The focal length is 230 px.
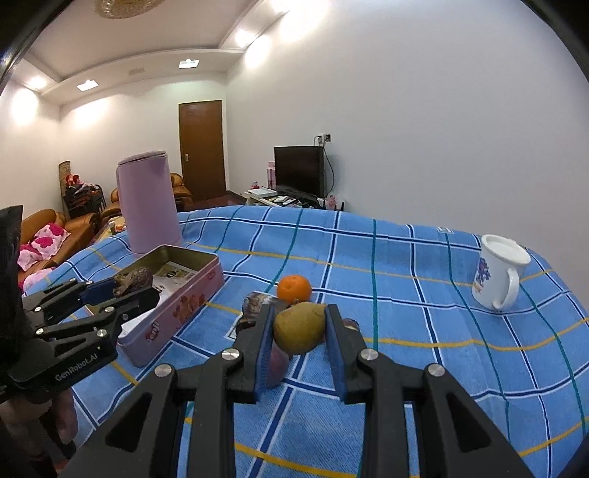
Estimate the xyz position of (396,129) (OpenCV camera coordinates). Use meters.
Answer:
(0.652, -0.812, 1.223)

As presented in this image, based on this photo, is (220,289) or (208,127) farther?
(208,127)

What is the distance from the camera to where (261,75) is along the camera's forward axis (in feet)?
7.72

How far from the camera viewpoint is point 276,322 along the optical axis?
0.346 feet

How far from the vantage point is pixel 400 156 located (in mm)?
1268

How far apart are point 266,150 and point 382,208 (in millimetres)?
1865

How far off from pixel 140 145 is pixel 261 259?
14.483 feet

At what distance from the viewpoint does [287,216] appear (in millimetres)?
480

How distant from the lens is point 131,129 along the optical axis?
2.87m

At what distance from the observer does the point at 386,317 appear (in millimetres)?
269

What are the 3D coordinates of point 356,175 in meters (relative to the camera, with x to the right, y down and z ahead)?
(0.461, -0.601, 1.643)

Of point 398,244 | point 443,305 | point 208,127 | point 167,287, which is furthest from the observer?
point 208,127

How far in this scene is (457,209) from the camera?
3.426 feet

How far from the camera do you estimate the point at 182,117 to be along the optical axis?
337.2 centimetres

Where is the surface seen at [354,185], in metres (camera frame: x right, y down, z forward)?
(0.451, -0.532, 1.689)

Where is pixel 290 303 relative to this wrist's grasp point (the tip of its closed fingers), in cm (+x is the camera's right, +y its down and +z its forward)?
(-0.9, 2.9, 15.7)

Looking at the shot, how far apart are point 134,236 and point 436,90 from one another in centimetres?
157.3

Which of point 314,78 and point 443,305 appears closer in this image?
point 443,305

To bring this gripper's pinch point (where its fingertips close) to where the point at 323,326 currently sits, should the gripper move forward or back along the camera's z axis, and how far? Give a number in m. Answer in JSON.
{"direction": "back", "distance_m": 0.024}

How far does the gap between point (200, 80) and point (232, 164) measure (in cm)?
203.1

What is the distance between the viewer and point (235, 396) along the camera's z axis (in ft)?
0.20

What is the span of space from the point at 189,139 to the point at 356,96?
3549mm

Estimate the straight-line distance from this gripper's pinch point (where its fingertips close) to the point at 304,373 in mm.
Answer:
109

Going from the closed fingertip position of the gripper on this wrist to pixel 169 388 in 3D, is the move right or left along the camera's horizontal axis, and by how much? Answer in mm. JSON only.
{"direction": "left", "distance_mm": 41}

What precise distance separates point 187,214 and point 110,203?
4.10m

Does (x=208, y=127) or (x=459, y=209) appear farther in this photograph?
(x=208, y=127)

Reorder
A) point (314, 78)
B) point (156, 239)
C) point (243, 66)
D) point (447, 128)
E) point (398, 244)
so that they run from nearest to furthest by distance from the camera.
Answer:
1. point (398, 244)
2. point (156, 239)
3. point (447, 128)
4. point (314, 78)
5. point (243, 66)
